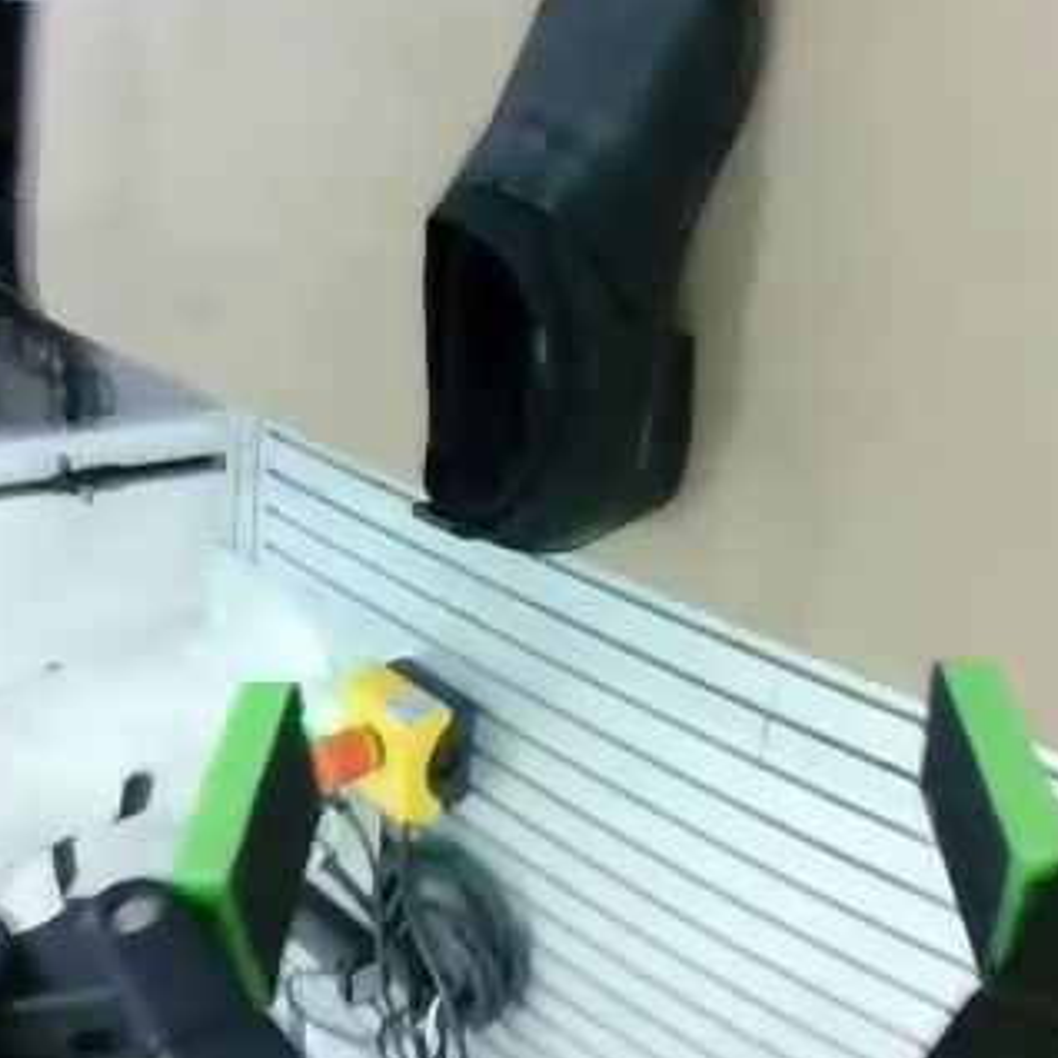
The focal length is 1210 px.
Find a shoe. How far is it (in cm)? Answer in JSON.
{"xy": [573, 204], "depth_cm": 36.7}
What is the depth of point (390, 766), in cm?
72.8
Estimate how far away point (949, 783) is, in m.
0.127
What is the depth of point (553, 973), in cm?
74.0
